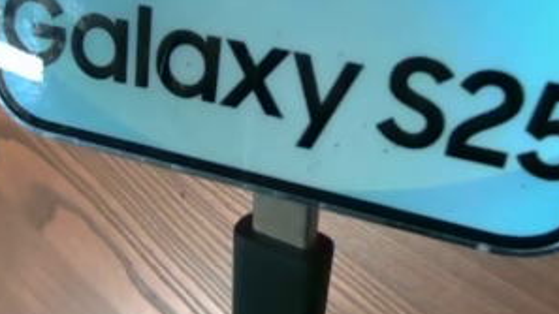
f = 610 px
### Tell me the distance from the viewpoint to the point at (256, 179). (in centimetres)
6.5 centimetres or so.

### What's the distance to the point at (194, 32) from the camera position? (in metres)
About 0.062 metres from the camera.

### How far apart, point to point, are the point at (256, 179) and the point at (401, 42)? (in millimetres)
Around 21 millimetres, point to point.

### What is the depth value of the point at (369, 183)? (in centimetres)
Maybe 6.1 centimetres.

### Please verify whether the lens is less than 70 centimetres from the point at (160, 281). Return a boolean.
True

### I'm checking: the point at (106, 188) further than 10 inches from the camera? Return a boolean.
True

